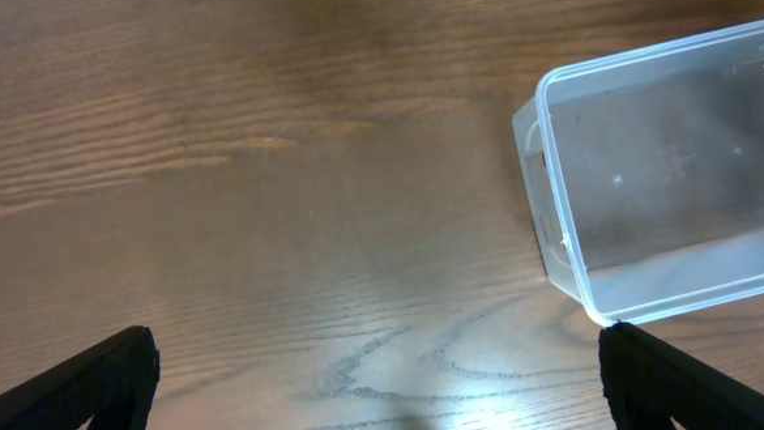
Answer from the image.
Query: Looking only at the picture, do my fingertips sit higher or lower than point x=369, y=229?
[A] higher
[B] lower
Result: B
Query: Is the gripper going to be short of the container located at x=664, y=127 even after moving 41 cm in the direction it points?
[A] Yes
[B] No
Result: B
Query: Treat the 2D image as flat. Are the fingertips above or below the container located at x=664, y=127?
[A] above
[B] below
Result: B
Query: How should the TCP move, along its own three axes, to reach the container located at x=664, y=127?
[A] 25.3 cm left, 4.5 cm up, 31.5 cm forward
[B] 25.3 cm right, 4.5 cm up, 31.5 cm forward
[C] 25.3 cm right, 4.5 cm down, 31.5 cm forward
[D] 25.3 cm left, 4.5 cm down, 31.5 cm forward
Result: C
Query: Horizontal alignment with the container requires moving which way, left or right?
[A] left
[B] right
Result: B
